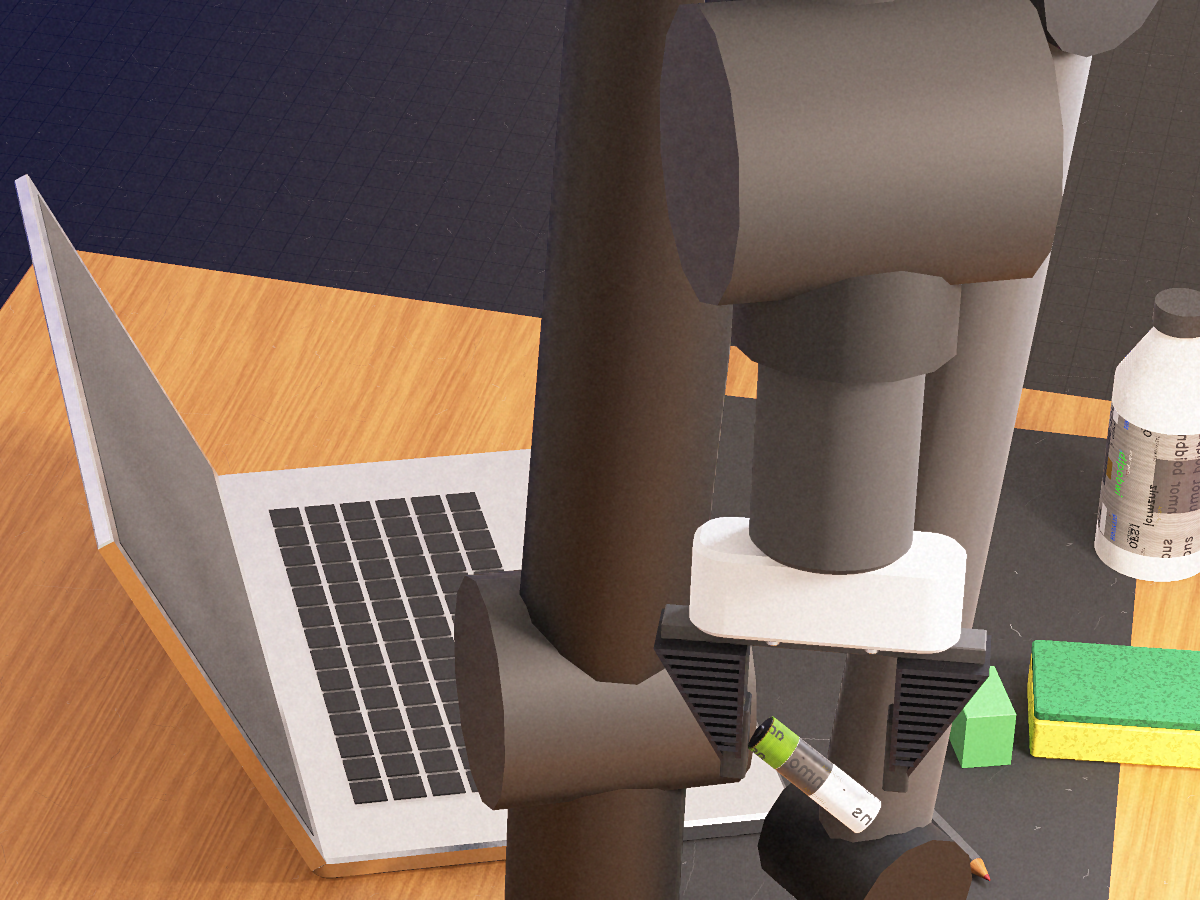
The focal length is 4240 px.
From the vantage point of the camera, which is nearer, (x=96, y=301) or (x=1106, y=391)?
(x=96, y=301)

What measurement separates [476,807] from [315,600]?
19.2 centimetres

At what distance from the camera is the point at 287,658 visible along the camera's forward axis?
2.12 m

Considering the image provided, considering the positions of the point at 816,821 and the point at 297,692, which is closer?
the point at 816,821

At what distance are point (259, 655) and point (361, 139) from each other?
2.29 metres

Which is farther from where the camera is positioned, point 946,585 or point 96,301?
point 96,301

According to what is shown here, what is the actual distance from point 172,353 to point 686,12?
1.06 m

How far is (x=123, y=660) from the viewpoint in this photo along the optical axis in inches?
84.22

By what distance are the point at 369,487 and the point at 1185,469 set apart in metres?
0.43

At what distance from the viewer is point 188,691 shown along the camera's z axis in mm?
2118

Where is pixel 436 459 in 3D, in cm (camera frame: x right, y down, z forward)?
(-8.8, 0.5, 229.1)

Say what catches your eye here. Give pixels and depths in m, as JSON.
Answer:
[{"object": "block", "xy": [985, 727], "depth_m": 2.077}]

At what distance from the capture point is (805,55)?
1.35 meters

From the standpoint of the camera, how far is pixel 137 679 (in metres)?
2.13

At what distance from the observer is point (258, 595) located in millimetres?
2172

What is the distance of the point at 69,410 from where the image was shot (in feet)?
6.43

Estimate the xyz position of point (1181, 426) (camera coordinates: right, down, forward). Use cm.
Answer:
(30.0, -1.2, 218.8)

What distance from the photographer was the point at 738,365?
2413 mm
